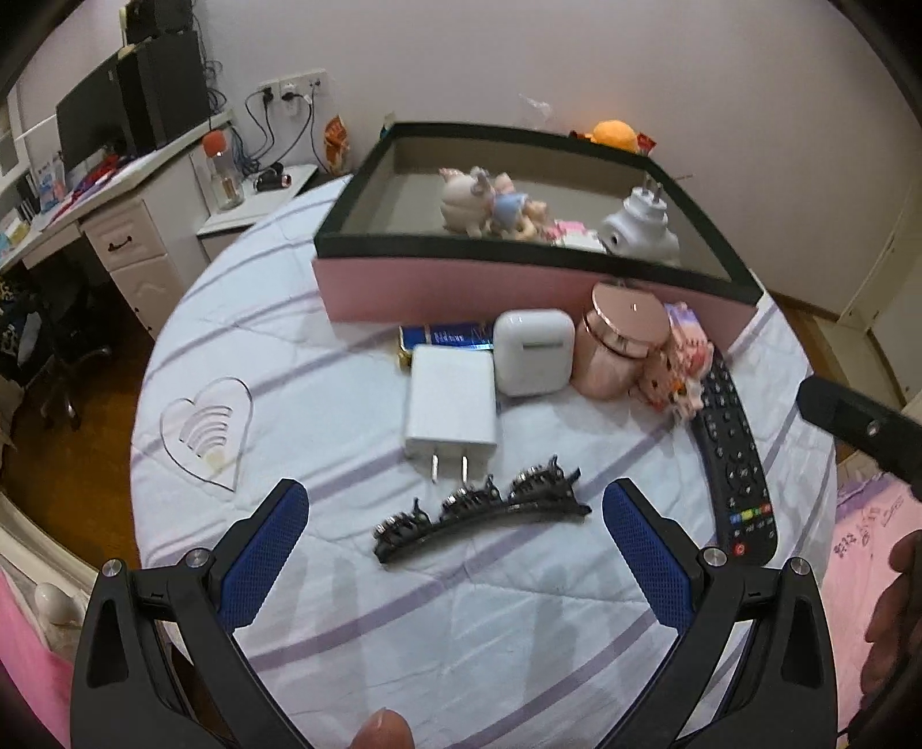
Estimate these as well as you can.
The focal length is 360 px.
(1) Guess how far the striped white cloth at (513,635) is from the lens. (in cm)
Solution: 11.4 centimeters.
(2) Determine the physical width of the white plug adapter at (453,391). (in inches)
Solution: 1.5 inches.
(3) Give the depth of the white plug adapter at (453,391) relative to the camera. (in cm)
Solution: 16.0 centimeters.
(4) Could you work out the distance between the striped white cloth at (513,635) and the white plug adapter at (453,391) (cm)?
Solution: 11.0 centimeters.
